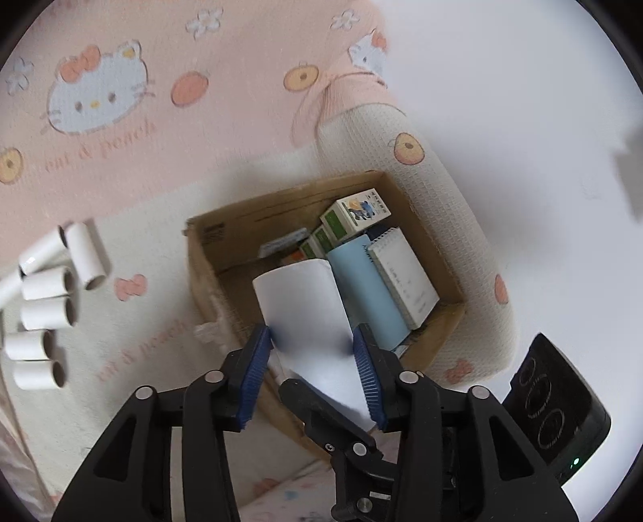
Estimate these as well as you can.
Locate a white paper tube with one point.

[301, 305]

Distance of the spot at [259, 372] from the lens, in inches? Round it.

4

